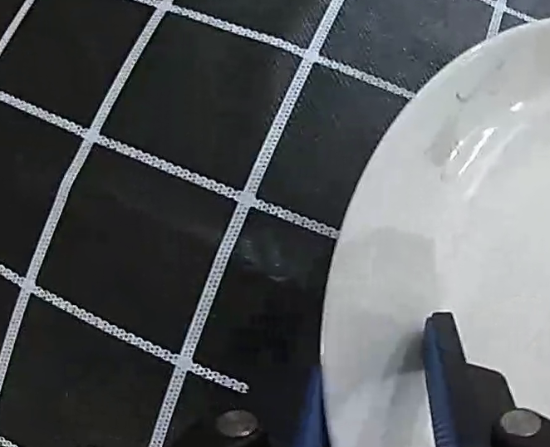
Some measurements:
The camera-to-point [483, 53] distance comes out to 11.3 cm.
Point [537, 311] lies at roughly 12.2 cm from the camera.
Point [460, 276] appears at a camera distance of 12.1 cm.
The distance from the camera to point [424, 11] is 14.8 cm.
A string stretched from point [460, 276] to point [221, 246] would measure 6.3 cm.
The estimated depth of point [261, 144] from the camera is 14.1 cm.
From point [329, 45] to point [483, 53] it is 5.0 cm.
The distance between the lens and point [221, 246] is 13.6 cm.
